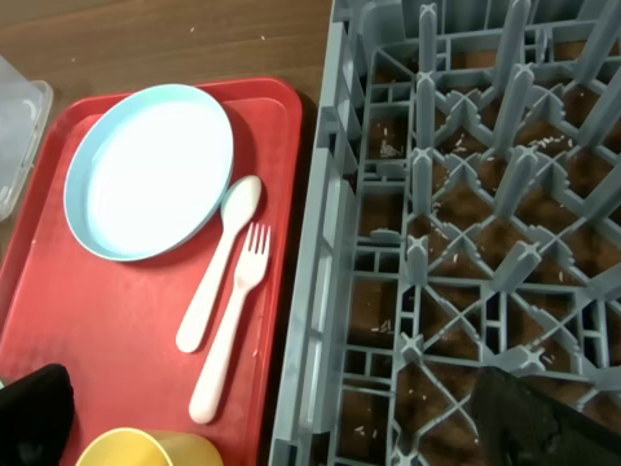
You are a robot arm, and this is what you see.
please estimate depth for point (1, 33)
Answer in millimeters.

The depth is 569 mm.

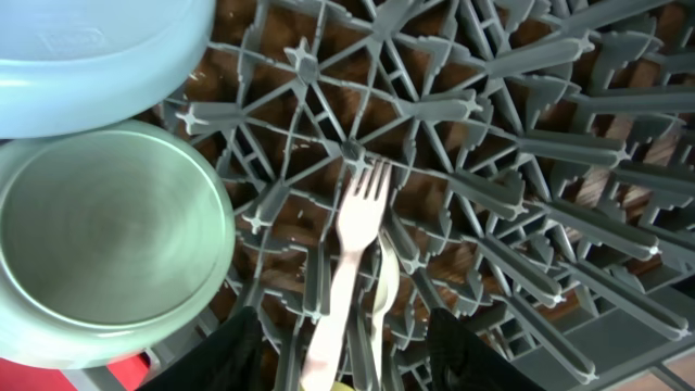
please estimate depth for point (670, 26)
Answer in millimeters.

The depth is 222 mm.

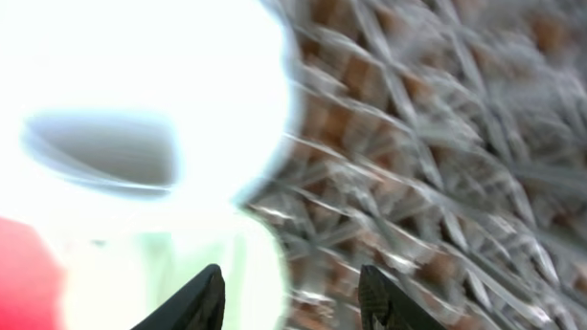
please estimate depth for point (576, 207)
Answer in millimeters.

The depth is 230 mm.

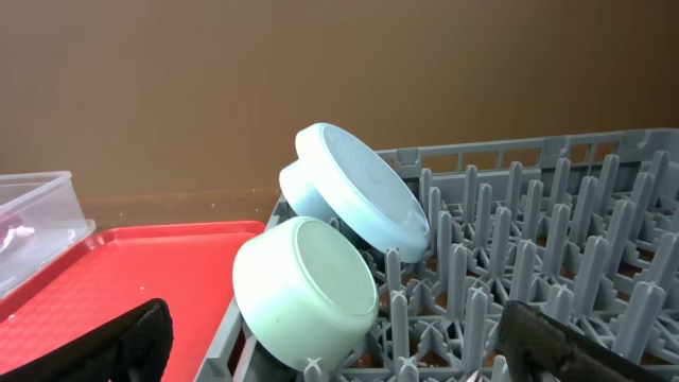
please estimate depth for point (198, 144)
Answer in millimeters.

The depth is 637 mm.

